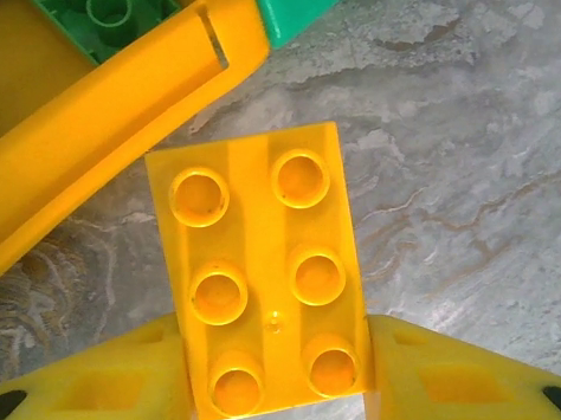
From the image, estimate how long the yellow-orange studded plastic brick seen at (252, 208) really is. Report lengths in centimeters. Reply in plain English.
The object referred to as the yellow-orange studded plastic brick seen at (252, 208) is roughly 4.6 centimetres long.
Is the yellow-orange studded plastic brick seen at (252, 208)'s width under 1 centimetre? True or false?
false
The yellow-orange studded plastic brick seen at (252, 208) and the yellow bin seen at (60, 123): which of them is farther from the lens? Reply in plain English.
For the yellow-orange studded plastic brick seen at (252, 208) versus the yellow bin seen at (60, 123), the deeper object is the yellow bin.
